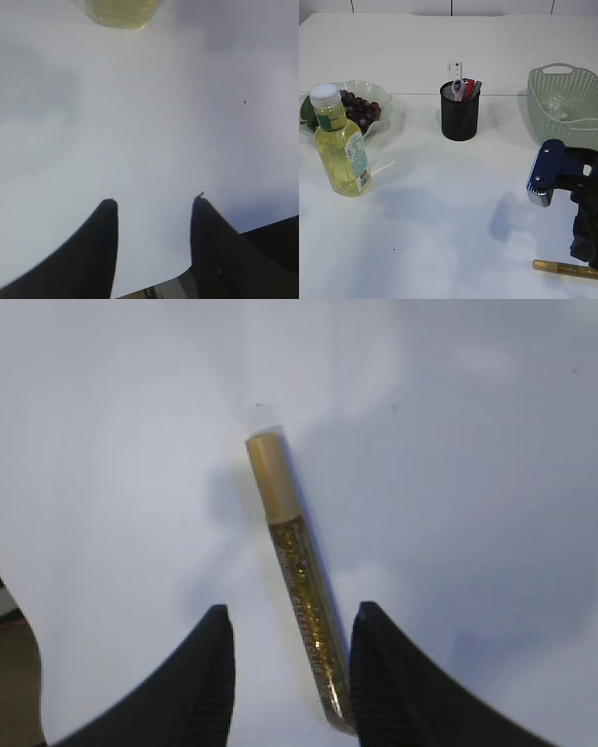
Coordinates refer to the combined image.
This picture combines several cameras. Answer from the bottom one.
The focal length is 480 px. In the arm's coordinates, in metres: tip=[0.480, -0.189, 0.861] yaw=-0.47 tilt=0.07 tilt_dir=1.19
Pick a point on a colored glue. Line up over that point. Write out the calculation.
Colored glue: pixel (302, 584)
Spot straight below the gripper: (287, 531)
Error right in the image ≈ 0.005 m
Error up in the image ≈ -0.021 m
Image right, in the arm's axes = (cos(yaw), sin(yaw)) = (cos(-0.47), sin(-0.47)) = (0.892, -0.453)
Image up, in the arm's axes = (-sin(yaw), cos(yaw)) = (0.453, 0.892)
Move = error right × image right + error up × image up = 0.005 × (0.892, -0.453) + (-0.021) × (0.453, 0.892) = (-0.005, -0.021) m
New position = tip + move = (0.480, -0.189) + (-0.005, -0.021) = (0.475, -0.210) m
Distance to move = √((-0.005)² + (-0.021)²) = 0.022 m
Lined up before moving (within 0.02 m)? 0.022 ≥ 0.02, so no
